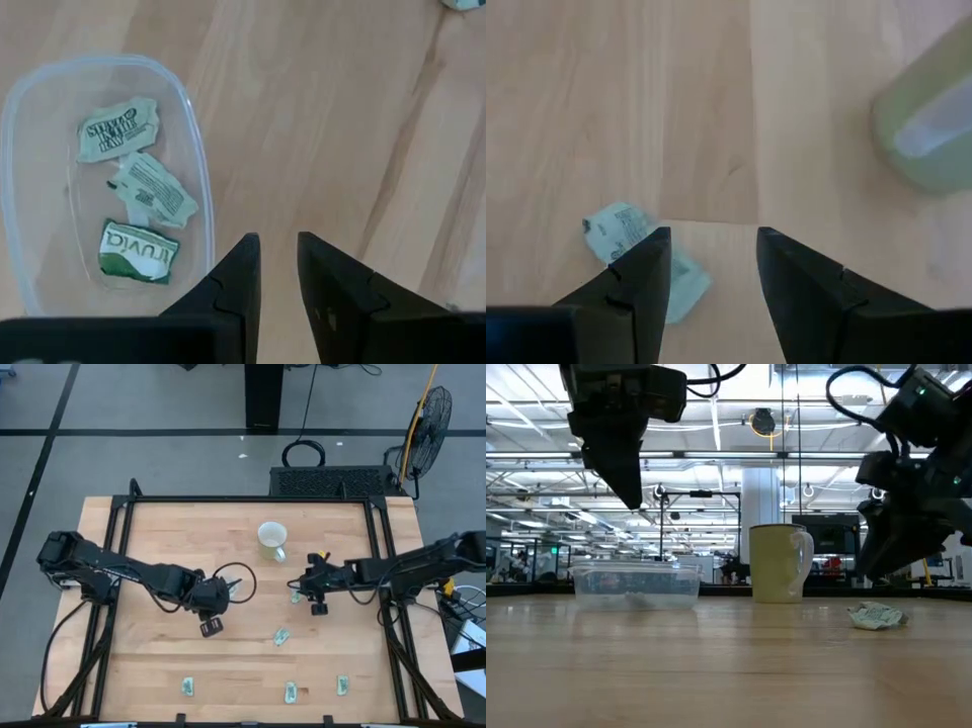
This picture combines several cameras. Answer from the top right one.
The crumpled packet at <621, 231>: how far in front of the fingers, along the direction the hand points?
1.1 in more.
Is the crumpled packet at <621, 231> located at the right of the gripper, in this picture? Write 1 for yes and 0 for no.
0
